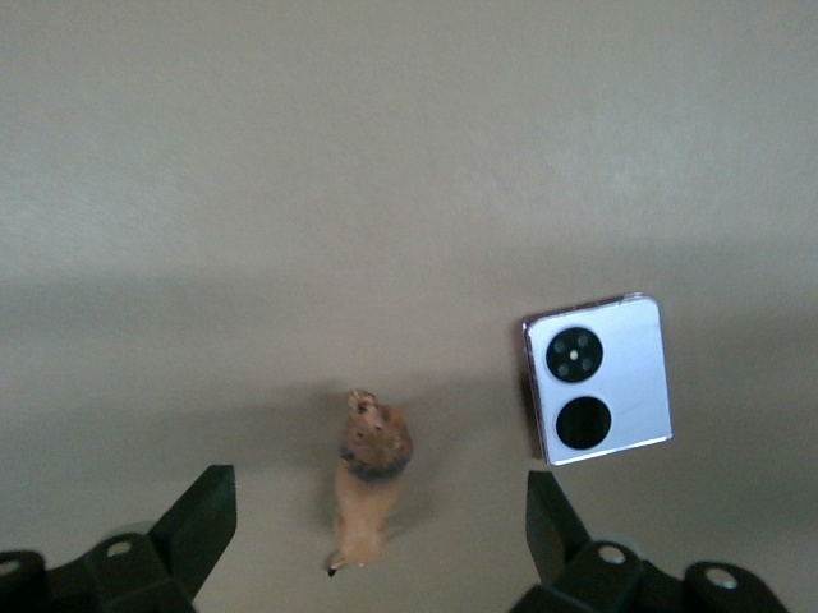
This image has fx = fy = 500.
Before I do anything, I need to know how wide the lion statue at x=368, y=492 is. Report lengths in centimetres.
That'd be about 3.0 centimetres.
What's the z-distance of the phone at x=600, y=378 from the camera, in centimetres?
The depth is 26.6 centimetres.
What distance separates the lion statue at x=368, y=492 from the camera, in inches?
The depth is 8.8 inches.
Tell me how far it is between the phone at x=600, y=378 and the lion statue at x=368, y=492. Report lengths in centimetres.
The distance is about 13.6 centimetres.
